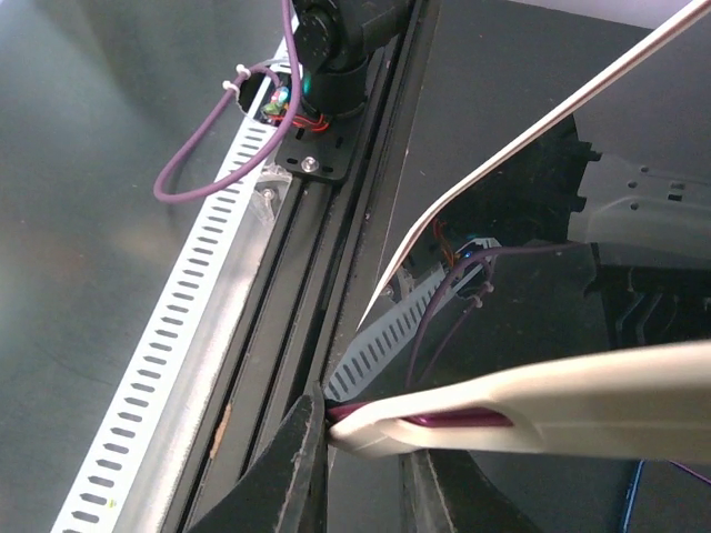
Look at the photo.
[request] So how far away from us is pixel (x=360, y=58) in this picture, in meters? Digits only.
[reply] 0.358
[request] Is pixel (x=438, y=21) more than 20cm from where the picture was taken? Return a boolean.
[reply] true
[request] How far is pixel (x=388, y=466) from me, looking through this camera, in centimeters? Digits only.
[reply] 31.5
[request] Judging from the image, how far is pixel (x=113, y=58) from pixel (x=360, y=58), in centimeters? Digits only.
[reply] 30.6
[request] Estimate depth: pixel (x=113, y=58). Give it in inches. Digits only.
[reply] 18.9
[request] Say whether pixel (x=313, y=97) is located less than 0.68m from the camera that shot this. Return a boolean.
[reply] true
